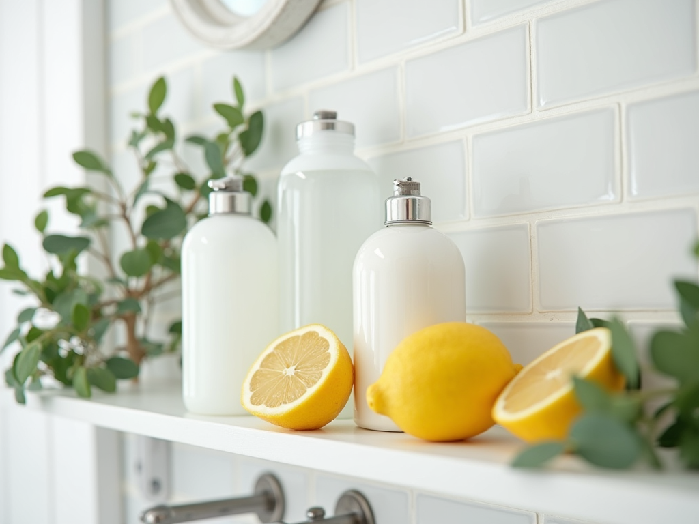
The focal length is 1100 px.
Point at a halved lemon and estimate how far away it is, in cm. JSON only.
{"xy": [554, 386], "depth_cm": 64.6}
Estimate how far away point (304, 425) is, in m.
0.752
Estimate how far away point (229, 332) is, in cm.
86.8
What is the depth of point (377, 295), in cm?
76.3
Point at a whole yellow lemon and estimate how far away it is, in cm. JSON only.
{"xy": [443, 382], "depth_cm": 68.3}
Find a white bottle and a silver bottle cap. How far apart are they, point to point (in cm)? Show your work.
White bottle: pixel (402, 289), depth ≈ 75.6 cm
Silver bottle cap: pixel (323, 125), depth ≈ 87.3 cm
Gap across the image ≈ 13.9 cm
Depth gap = 87.3 - 75.6 = 11.7 cm
Distance = sqrt(gap across the image^2 + depth gap^2) = sqrt(13.9^2 + 11.7^2) = 18.2 cm
